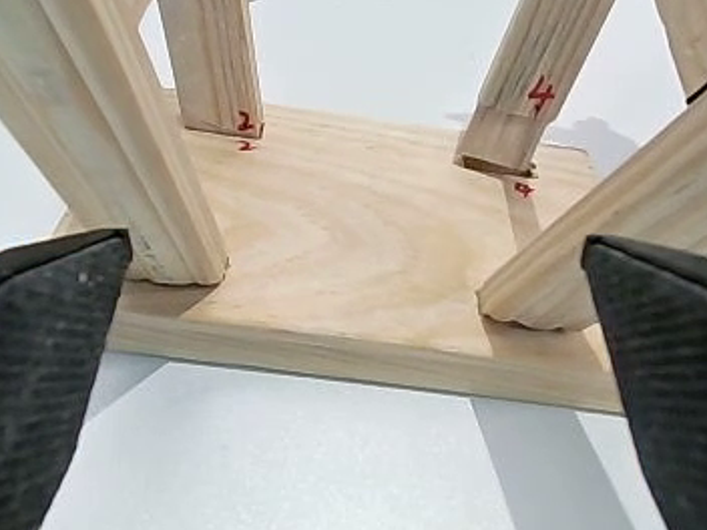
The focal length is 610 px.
1. Find the distance between the point at (679, 53) and the point at (414, 438). Report lengths in inches.
5.9
2. The point at (129, 29) — depth? Report lengths in inches.
4.3
3. For the point at (679, 53) and the point at (47, 27), which is farther from the camera?
point at (679, 53)
